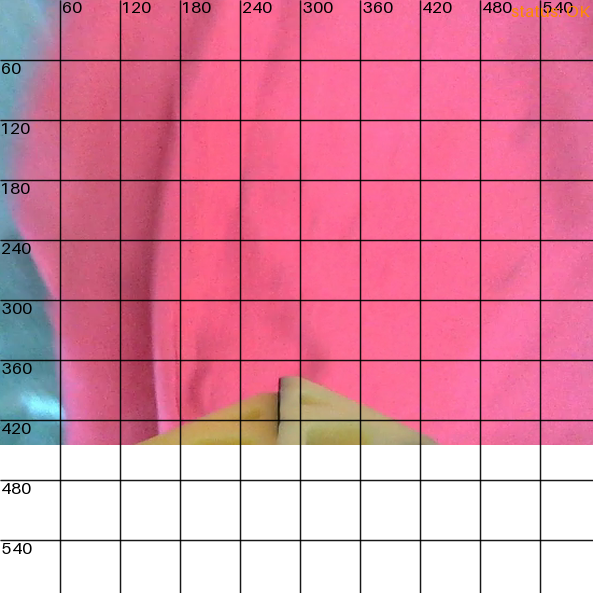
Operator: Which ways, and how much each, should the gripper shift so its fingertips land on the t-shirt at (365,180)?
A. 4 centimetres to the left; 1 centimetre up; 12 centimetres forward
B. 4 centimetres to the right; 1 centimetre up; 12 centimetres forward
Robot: B
